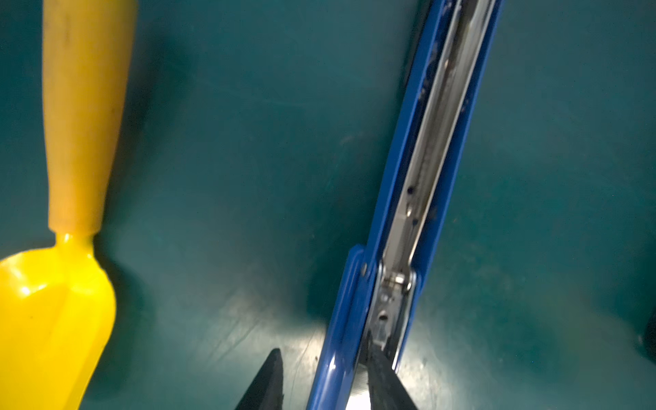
> Now find how far the glossy yellow scoop at pixel (53, 319) is from the surface at (59, 257). A rough figure will do. Don't guess: give 'not visible' if it isn't shown.
0.03 meters
> What is the distance between the surface at (112, 322) and the surface at (542, 304), measured point to point? A rough figure will do.
0.22 meters
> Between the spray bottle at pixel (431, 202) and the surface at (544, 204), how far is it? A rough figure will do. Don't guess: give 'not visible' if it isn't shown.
not visible
